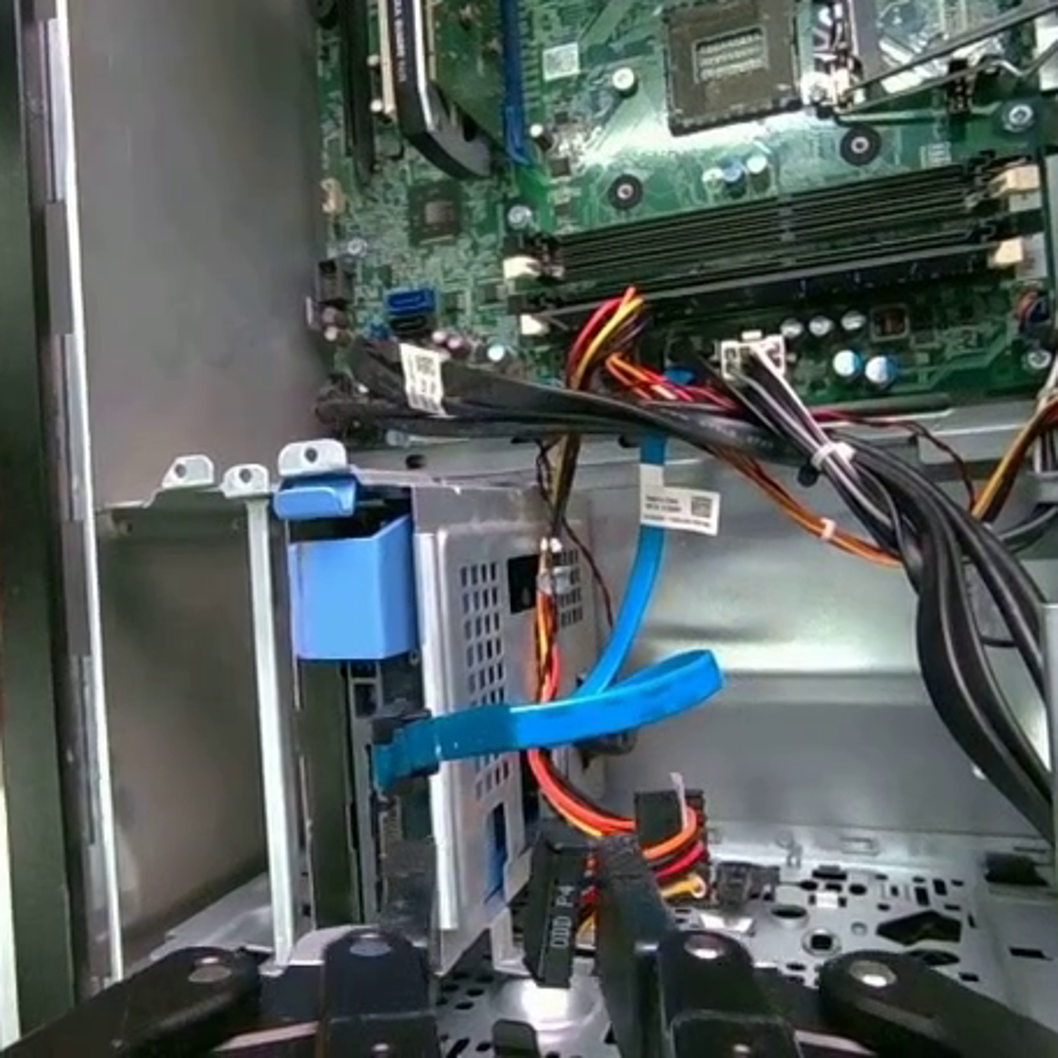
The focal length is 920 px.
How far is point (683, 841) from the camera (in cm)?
18.5
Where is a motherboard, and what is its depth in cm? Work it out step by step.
Pixel: (778, 140)
Opposite edges: (323, 174), (1042, 174)
Size in pixels = 1042 - 323 = 719 px
Real size ≈ 24.5 cm
Distance = focal length · real size / size in pixels = 920 · 24.5 / 719 = 31.3 cm
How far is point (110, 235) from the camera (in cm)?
25.0
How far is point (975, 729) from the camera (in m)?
0.181
